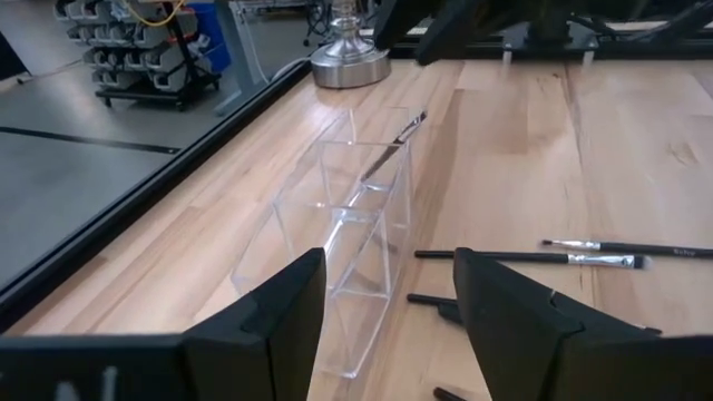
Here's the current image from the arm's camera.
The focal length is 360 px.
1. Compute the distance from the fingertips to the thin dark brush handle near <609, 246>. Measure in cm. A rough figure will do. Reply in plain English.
Distance from the fingertips to the thin dark brush handle near <609, 246>: 21cm.
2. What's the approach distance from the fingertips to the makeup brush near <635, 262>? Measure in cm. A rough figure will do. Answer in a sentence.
Looking down the gripper's axis, the fingertips are behind the makeup brush near <635, 262> by 11cm.
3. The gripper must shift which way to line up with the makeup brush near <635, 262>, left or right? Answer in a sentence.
For alignment with the makeup brush near <635, 262>, the direction of travel is right.
